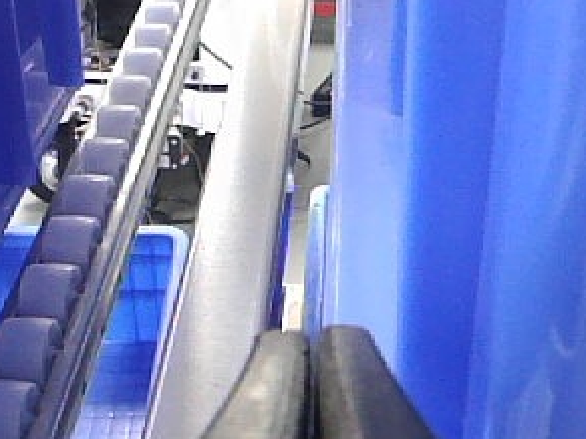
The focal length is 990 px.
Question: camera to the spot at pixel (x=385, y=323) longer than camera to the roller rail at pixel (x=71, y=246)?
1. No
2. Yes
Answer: 1. No

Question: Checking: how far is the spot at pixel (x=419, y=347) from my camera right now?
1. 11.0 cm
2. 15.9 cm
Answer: 2. 15.9 cm

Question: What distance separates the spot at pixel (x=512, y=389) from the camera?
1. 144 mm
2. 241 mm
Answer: 1. 144 mm

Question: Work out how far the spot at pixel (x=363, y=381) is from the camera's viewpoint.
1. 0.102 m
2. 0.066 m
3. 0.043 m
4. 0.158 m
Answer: 1. 0.102 m

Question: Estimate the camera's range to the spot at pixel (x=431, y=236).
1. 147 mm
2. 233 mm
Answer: 1. 147 mm

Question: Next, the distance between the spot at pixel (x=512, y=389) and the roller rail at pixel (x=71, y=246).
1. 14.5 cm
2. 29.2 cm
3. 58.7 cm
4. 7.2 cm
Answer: 2. 29.2 cm

